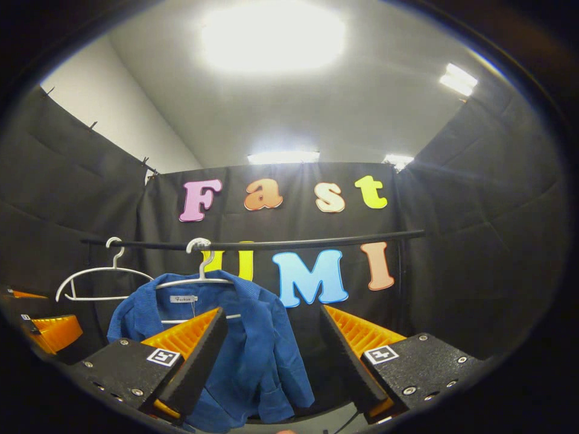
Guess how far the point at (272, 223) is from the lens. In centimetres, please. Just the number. 102.9
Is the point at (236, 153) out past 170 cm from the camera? Yep
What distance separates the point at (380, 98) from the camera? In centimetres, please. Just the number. 174.2
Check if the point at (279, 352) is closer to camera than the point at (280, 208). Yep
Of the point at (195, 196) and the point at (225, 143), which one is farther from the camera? point at (225, 143)
